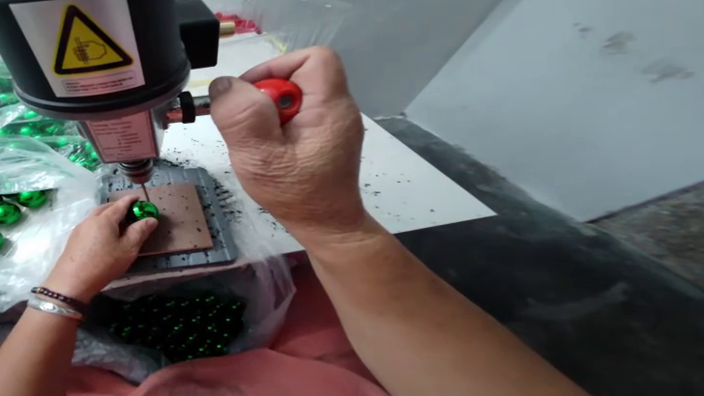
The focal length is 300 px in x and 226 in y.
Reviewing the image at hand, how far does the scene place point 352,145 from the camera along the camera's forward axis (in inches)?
6.01

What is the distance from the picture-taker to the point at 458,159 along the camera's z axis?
64.80 inches

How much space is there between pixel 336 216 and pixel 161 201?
0.246 meters

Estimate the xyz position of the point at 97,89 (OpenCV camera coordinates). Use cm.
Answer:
(-8.7, -5.5, 8.7)

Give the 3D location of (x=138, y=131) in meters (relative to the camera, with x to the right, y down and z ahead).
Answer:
(-0.110, -0.050, 0.149)

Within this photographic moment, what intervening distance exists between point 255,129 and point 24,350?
252 mm

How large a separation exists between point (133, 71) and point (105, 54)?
1.4 centimetres

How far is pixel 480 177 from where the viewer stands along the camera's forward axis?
160.3 cm

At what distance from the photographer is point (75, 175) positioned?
238mm

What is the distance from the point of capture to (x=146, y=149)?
17.0cm

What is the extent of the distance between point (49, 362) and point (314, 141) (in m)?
0.258

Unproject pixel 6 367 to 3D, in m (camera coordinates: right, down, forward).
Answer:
(-0.205, 0.162, 0.143)

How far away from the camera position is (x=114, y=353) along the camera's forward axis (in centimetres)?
34.6

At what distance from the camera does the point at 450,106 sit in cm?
160.4

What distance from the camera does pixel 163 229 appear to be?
0.992 feet

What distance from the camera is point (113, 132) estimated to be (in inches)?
5.44
